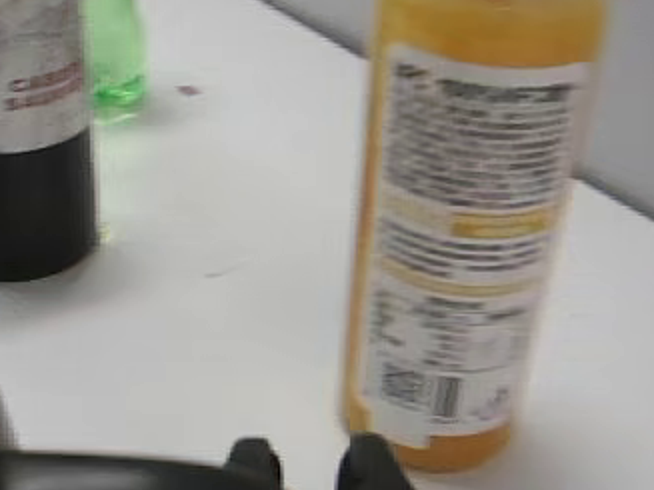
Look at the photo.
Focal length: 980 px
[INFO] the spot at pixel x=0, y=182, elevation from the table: 0.04 m.
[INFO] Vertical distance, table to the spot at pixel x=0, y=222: 0.02 m.
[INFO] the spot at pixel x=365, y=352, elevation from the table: 0.03 m.
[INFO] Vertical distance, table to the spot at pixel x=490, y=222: 0.08 m.
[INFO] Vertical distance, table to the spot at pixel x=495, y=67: 0.11 m.
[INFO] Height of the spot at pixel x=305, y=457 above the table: 0.00 m.
